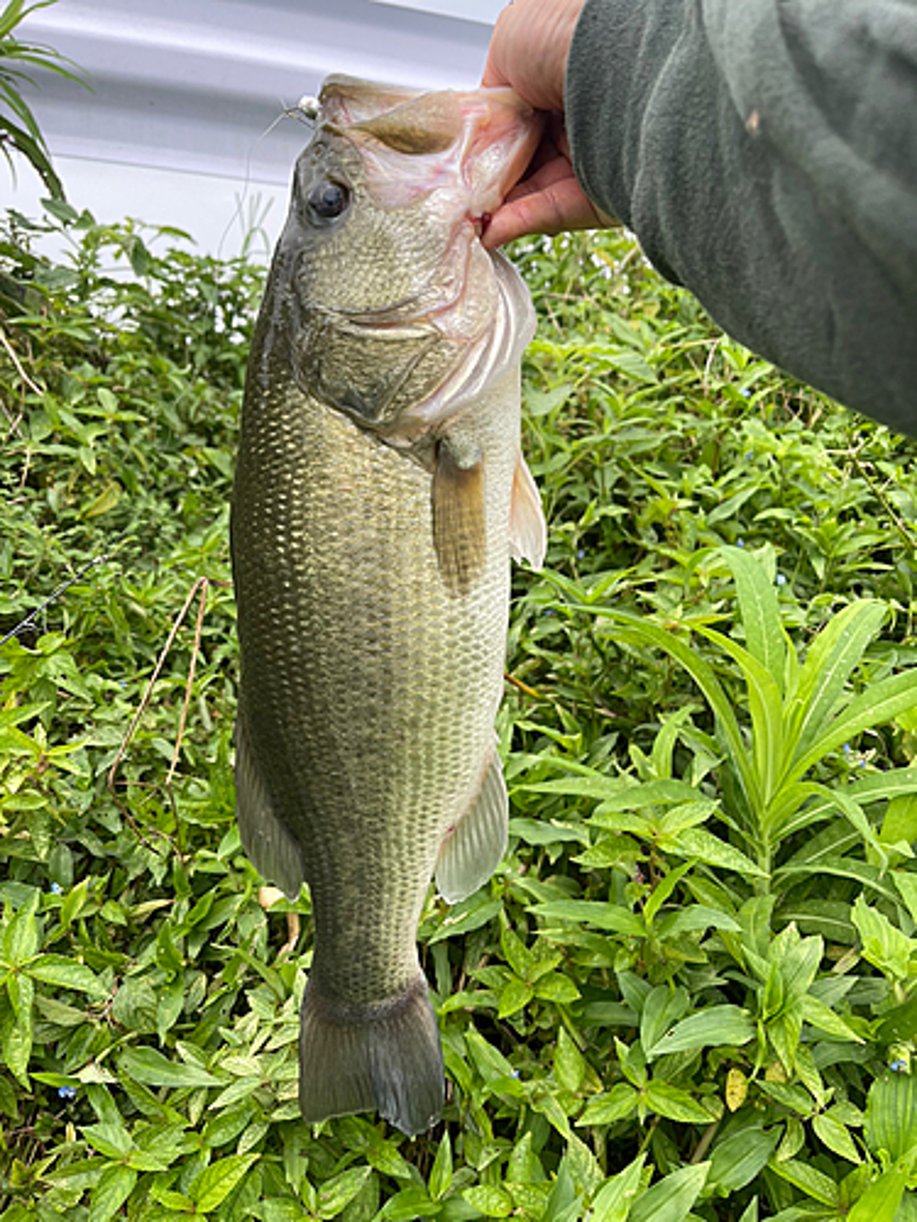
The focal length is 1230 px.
- Please report the distance between the lens and the fish. Report lengths in inches. Reply in plain English.
- Somewhere near 18.6 inches.
- When you look at this picture and think about how far things are from the camera, which would you say is nearer, point (778, 257) or the green leaf seen at (703, 683)? Reply in plain English.
- Point (778, 257) is closer to the camera.
- Where along the depth axis is point (656, 683), counting from the camera? Report lengths in inches. Reply in plain English.
- Approximately 26.8 inches.
- Quick check: how far is the green leaf seen at (703, 683) from the fish seen at (385, 560)? Report lengths in inches. Reply in plain English.
- I get 7.8 inches.
- What depth does the camera see point (456, 201) at? Report lengths in inches. Reply in plain English.
- I'd estimate 18.5 inches.
- Point (778, 257) is how far from point (456, 201)? Report lengths in inches. Reply in plain English.
- Best guess: 6.7 inches.
- What's the camera's distance to point (443, 614)? Report lengths in inches. Reply in plain English.
- Depth: 18.8 inches.
